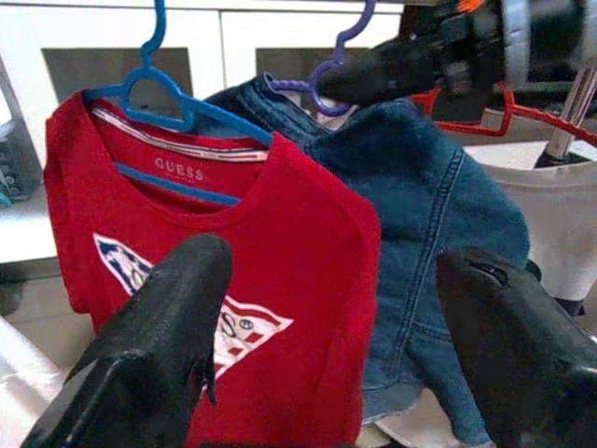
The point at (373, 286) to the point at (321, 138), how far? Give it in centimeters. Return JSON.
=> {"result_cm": 11.4}
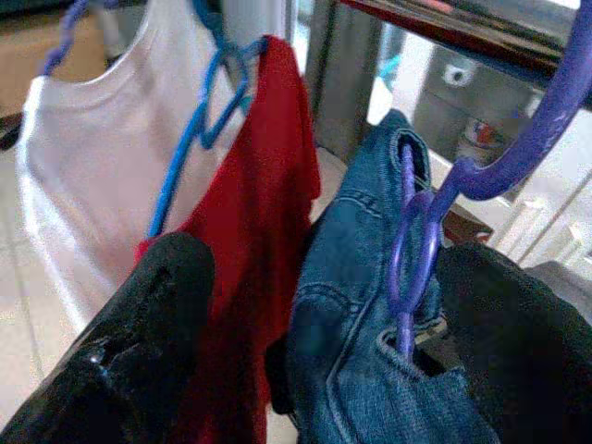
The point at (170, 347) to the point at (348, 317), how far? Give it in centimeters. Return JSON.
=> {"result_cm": 10.8}
